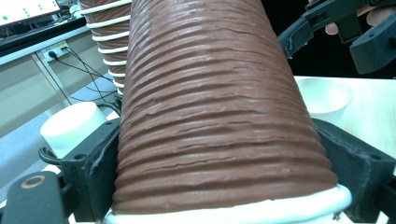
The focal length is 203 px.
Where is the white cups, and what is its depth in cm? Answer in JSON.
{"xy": [72, 126], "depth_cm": 18.1}
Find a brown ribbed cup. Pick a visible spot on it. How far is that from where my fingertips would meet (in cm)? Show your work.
Where the fingertips would meet: pixel (215, 125), depth ~ 11.4 cm
Brown ribbed cup: pixel (220, 107), depth ~ 5.4 cm
Forward = object depth - fingertip depth = 5.4 - 11.4 = -6.0 cm
Right of the fingertips ~ -0.4 cm
Down from the fingertips ~ -0.9 cm
Total distance = sqrt(forward**2 + right**2 + down**2) = sqrt((-6.0)**2 + (-0.4)**2 + (-0.9)**2) = 6.1 cm
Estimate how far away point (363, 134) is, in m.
0.28
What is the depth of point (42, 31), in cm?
88.7
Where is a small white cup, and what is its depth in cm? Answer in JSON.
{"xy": [327, 95], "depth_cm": 25.3}
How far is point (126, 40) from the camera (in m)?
0.21
